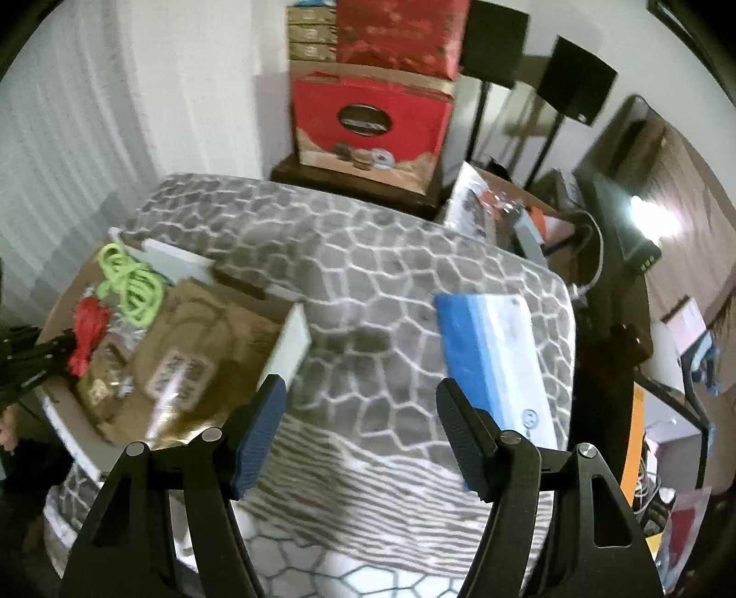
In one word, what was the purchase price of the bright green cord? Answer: Unknown
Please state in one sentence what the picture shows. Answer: The picture shows a cluttered indoor space in which black gripper fingers are positioned over a cloth-covered table holding an open box of items and a flat blue-and-white item.
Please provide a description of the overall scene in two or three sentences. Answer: A table covered with a grey and white patterned cloth holds an open box of assorted items on the left and a flat blue-and-white item on the right. Black gripper fingers extend into view from the bottom edge. Behind the table are stacked boxes, including red ones, and two dark panels on stands, while a brown seat-like surface and assorted clutter appear on the right.
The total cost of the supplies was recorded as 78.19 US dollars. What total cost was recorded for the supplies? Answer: 78.19 US dollars
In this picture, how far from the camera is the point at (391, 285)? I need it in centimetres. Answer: 25.5 cm.
